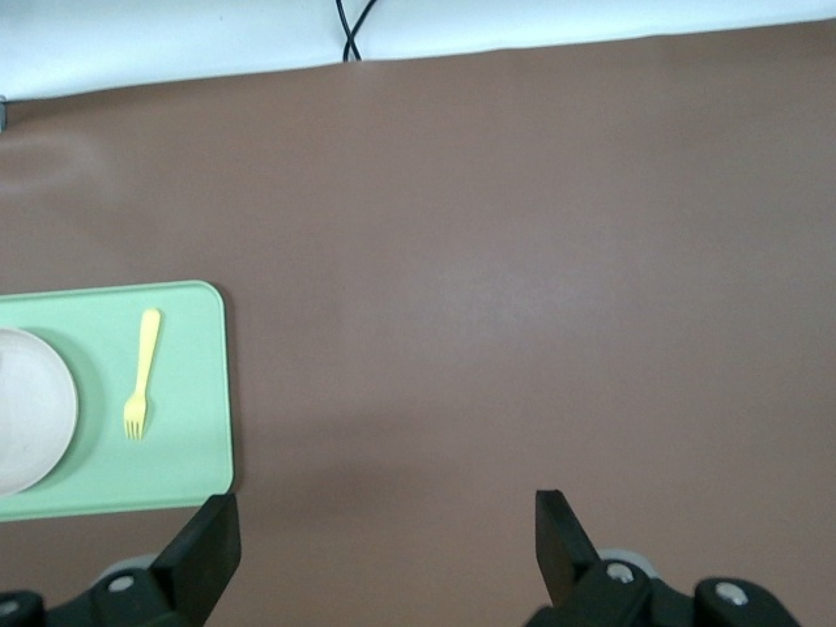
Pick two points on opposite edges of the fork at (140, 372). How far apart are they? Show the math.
True size ~ 15.7 cm
Edges: (131, 438), (150, 309)
Apparent size = sqrt((150 - 131)**2 + (438 - 309)**2) = 130 px
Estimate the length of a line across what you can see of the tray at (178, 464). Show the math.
True size ~ 26.7 cm
Edges: (101, 289), (119, 511)
Apparent size = sqrt((119 - 101)**2 + (511 - 289)**2) = 223 px
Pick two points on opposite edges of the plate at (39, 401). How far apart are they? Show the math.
True size ~ 16.8 cm
Edges: (39, 338), (39, 481)
Apparent size = 481 - 338 = 143 px
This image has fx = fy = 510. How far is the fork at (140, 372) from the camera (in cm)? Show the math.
Depth = focal length * true size / apparent size = 510 * 15.7 / 130 = 61.6 cm
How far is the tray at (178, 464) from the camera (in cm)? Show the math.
Depth = focal length * true size / apparent size = 510 * 26.7 / 223 = 61.1 cm
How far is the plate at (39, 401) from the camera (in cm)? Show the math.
Depth = focal length * true size / apparent size = 510 * 16.8 / 143 = 59.9 cm
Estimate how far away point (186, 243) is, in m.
0.619
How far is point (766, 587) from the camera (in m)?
0.588
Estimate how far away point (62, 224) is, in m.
0.622
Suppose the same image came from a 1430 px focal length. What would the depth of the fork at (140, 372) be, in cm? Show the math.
Depth = focal length * true size / apparent size = 1430 * 15.7 / 130 = 172.7 cm
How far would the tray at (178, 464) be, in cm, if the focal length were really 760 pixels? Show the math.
Depth = focal length * true size / apparent size = 760 * 26.7 / 223 = 91.0 cm
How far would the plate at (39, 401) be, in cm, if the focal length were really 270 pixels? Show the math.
Depth = focal length * true size / apparent size = 270 * 16.8 / 143 = 31.7 cm
